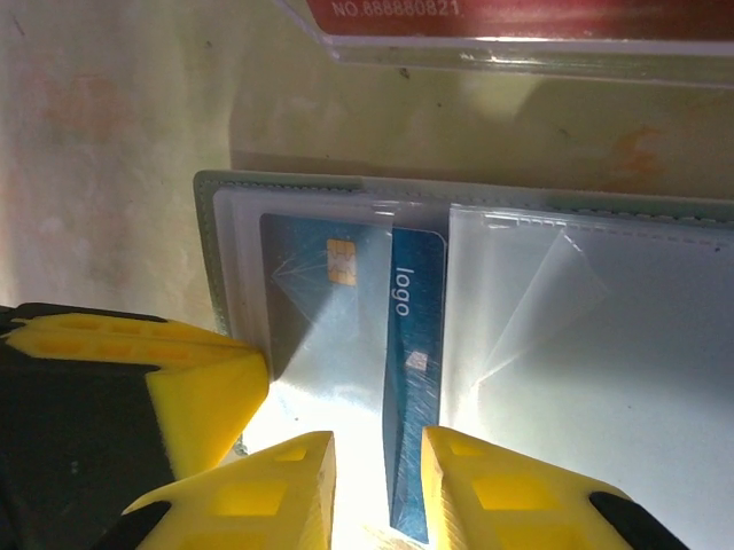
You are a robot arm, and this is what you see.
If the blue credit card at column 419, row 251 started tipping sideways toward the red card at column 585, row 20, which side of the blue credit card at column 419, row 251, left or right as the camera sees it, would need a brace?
right
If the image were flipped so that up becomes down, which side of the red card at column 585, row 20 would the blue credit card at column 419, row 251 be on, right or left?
left
